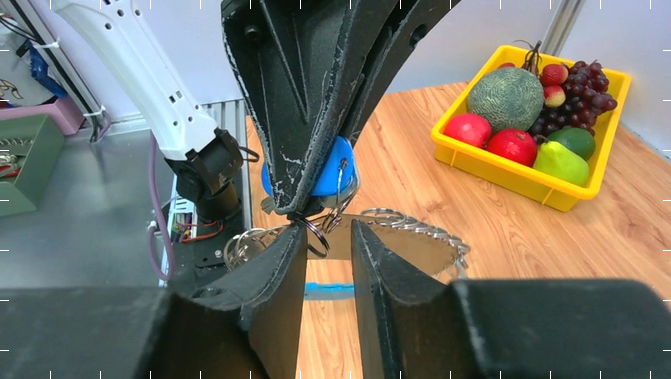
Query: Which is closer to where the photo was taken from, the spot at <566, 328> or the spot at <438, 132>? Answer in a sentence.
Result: Of the spot at <566, 328> and the spot at <438, 132>, the lower depth value goes to the spot at <566, 328>.
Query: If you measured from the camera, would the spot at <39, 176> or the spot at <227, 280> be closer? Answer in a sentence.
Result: Of the spot at <39, 176> and the spot at <227, 280>, the camera is closer to the spot at <227, 280>.
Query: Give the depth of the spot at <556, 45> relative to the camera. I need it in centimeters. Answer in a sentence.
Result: The camera is separated from the spot at <556, 45> by 78.0 centimetres.
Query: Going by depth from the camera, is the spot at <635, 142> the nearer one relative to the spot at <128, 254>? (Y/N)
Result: N
